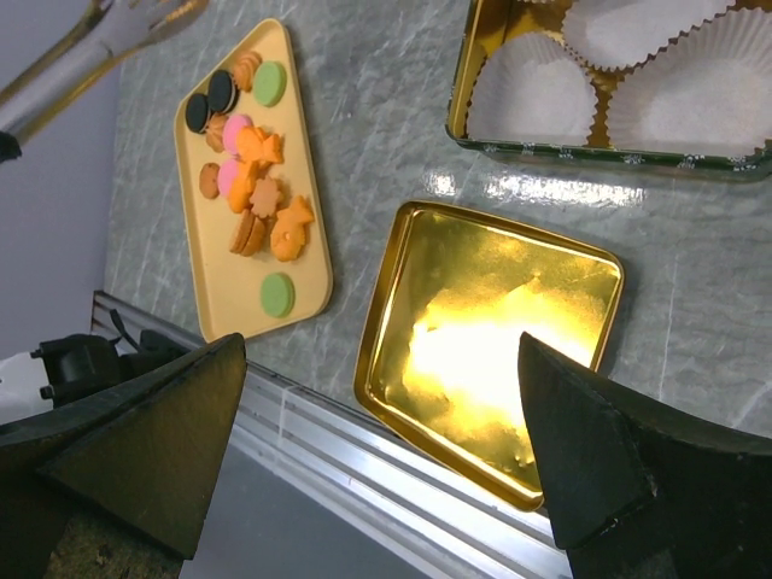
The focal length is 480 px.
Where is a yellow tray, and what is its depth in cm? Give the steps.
Location: (471, 280)
Edges: (442, 462), (519, 223)
Apparent span = sqrt((519 - 442)**2 + (462 - 223)**2) = 251 px
Actual span ~ 17.9 cm
Distance = focal length * actual span / apparent span = 480 * 17.9 / 251 = 34.2 cm
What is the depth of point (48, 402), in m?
0.451
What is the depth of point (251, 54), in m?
0.495
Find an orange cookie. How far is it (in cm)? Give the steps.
Location: (287, 235)
Edges: (279, 259), (302, 198)
Apparent span = sqrt((302 - 279)**2 + (259 - 198)**2) = 65 px
Actual span ~ 6.1 cm
Distance = focal length * actual span / apparent span = 480 * 6.1 / 65 = 45.0 cm
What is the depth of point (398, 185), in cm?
38.6
